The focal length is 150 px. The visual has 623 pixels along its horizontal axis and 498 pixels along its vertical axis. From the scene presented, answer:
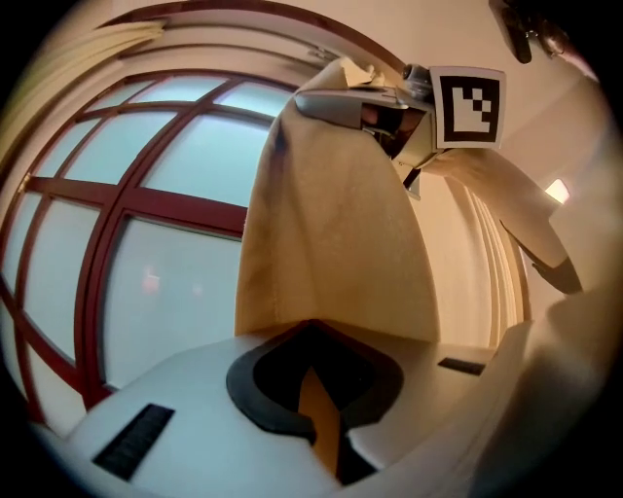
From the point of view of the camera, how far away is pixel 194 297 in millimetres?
131

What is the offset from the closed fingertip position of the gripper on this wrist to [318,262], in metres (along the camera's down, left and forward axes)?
(-0.042, 0.001, 0.010)

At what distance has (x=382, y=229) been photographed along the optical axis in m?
0.124

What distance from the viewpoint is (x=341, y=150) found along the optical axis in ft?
0.431

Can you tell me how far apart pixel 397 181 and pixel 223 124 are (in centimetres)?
31.9

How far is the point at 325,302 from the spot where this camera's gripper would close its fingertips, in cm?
1.1

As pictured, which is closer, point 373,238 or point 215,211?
point 373,238

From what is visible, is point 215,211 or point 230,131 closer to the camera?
point 215,211

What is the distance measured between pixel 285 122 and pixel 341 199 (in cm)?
11.2

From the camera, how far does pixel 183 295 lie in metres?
0.127

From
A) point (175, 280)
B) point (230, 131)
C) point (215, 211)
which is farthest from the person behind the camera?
point (230, 131)

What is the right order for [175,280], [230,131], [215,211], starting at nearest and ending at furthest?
[175,280] → [215,211] → [230,131]

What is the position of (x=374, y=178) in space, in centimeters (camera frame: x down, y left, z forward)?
(-6.8, -6.3, 12.9)

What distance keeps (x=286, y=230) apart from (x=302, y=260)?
28 mm

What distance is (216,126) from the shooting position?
0.202m

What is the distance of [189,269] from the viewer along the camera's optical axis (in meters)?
0.136

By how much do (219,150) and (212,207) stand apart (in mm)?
115

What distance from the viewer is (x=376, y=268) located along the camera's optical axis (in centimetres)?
11.9

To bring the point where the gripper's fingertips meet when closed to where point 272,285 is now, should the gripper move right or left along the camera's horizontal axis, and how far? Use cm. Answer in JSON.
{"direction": "left", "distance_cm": 3.8}

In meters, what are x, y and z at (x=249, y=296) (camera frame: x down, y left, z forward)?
(0.037, 0.046, 0.106)

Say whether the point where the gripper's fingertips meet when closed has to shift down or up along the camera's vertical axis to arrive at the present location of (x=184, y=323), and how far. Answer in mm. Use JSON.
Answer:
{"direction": "down", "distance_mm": 27}

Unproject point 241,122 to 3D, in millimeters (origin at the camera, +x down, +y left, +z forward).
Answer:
(-257, 138, 228)

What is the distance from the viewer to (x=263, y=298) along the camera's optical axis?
10.9cm

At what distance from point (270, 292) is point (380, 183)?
0.141m

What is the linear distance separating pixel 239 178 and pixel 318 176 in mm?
133

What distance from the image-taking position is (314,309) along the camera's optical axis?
0.113 metres

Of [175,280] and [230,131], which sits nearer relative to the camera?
[175,280]
